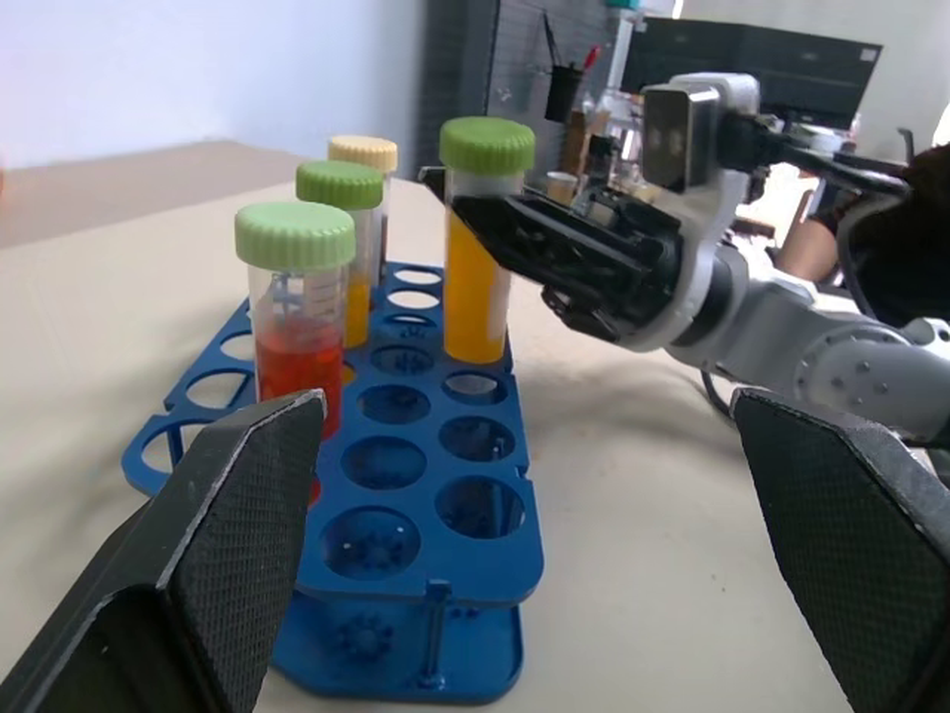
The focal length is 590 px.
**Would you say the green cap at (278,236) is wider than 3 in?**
no

